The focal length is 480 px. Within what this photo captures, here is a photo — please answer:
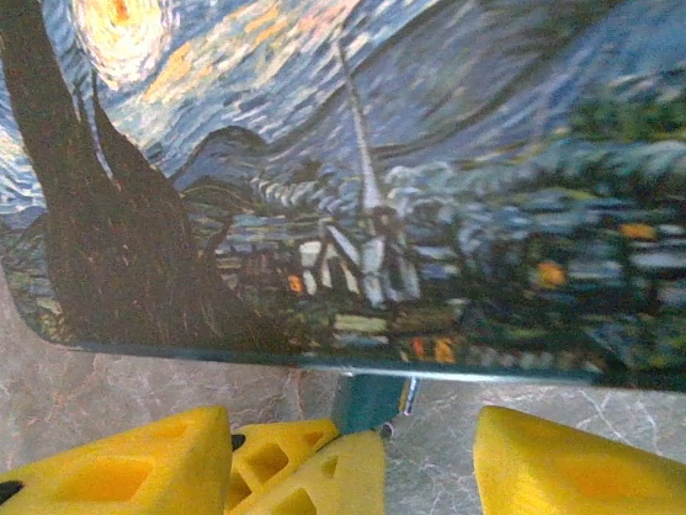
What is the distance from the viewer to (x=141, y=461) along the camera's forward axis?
7.2cm

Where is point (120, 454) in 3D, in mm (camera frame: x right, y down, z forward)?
(-33, 29, 73)

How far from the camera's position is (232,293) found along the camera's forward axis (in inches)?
3.14

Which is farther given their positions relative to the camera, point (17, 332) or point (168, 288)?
point (17, 332)

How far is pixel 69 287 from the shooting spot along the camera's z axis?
0.333ft

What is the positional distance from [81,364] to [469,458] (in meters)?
0.200

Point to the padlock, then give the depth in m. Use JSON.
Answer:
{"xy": [372, 398], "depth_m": 0.128}

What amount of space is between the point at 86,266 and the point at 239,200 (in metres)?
0.043

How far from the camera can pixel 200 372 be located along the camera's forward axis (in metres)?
0.206

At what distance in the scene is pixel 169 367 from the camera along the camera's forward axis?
0.707 feet

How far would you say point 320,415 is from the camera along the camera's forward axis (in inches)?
7.05

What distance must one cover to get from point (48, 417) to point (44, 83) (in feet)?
0.846

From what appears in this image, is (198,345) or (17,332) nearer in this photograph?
(198,345)

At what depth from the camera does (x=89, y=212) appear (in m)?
0.092

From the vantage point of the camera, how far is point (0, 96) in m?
0.096

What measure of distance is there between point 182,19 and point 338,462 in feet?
0.371

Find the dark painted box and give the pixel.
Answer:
(384, 142)

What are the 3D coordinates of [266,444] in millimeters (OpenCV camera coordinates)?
(-23, 55, 144)

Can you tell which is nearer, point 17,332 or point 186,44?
point 186,44
